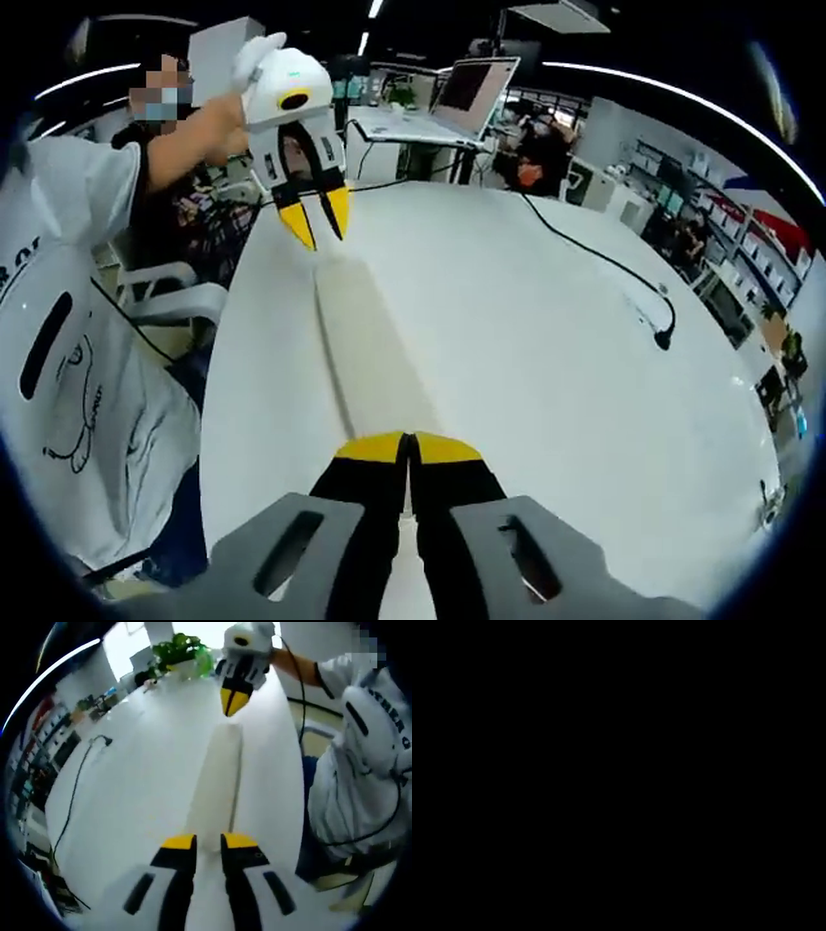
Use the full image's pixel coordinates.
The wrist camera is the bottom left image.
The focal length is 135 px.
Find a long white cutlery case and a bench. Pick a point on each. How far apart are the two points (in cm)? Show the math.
Long white cutlery case: at (219, 783), depth ≈ 22.0 cm
Bench: at (142, 802), depth ≈ 22.5 cm
Offset across the image ≈ 14.7 cm
Depth offset = 22.5 − 22.0 = 0.5 cm
Straight-line distance = √(offset across the image² + depth offset²) = √(14.7² + 0.5²) = 14.7 cm
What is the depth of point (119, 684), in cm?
252.7
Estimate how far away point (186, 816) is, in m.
0.198
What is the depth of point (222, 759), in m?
0.246
